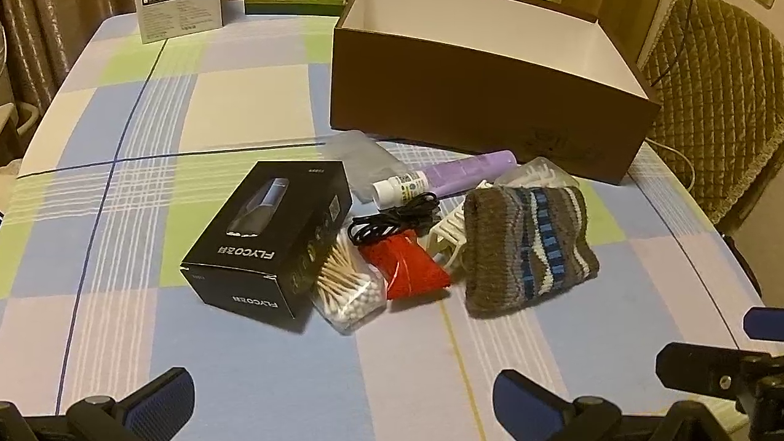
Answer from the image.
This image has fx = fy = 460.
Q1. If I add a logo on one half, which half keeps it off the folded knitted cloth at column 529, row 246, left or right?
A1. left

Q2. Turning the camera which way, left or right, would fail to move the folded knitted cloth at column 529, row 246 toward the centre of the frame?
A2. left

